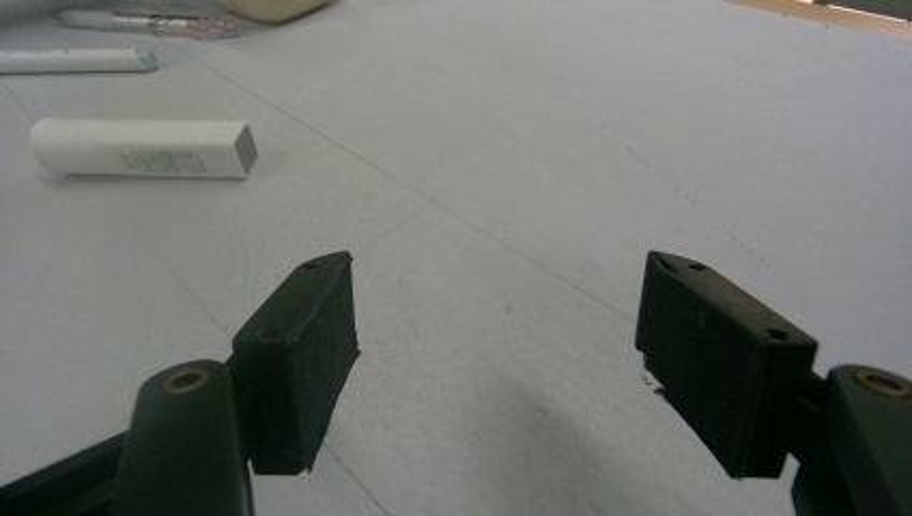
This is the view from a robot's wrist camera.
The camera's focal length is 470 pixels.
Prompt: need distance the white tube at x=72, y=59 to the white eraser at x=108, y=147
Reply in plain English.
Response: The white tube at x=72, y=59 and the white eraser at x=108, y=147 are 13.5 centimetres apart.

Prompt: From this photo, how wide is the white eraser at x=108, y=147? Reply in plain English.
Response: The white eraser at x=108, y=147 measures 2.3 centimetres across.

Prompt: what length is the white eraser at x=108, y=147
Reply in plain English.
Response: Along its longest axis, the white eraser at x=108, y=147 measures 9.1 centimetres.

